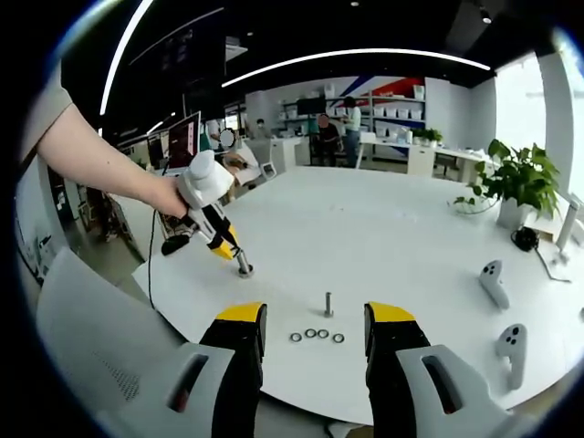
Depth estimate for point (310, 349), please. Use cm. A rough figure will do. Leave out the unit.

25

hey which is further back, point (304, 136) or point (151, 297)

point (304, 136)

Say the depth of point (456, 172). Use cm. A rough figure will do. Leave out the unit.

322

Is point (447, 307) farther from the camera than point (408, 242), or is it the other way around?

point (408, 242)

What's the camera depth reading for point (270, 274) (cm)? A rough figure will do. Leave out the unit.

41

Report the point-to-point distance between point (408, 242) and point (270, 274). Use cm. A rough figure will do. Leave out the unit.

36

